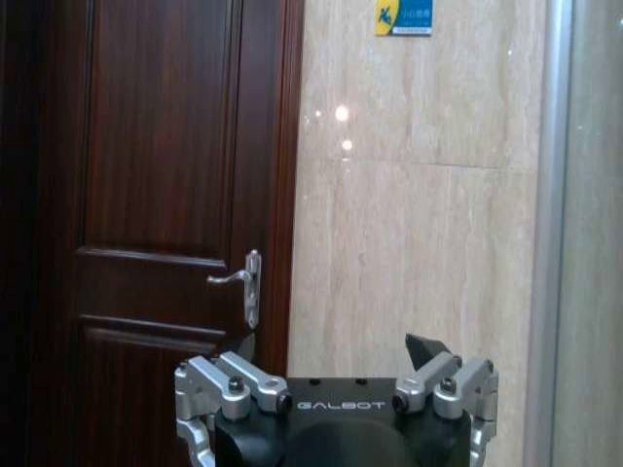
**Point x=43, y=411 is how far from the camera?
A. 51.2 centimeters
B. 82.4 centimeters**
B.

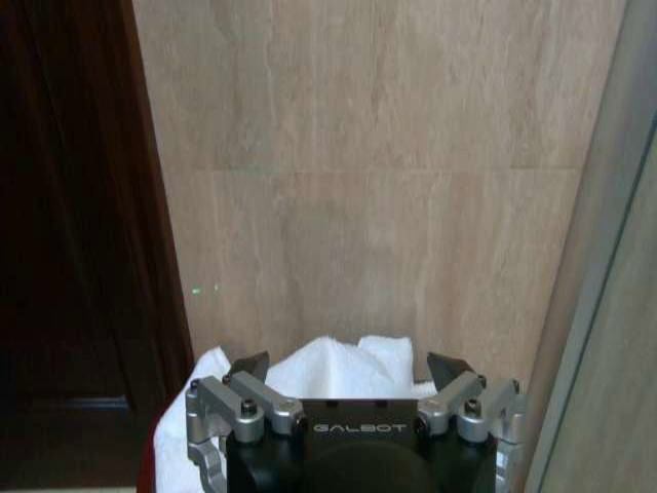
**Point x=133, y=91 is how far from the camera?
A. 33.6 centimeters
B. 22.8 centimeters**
A.

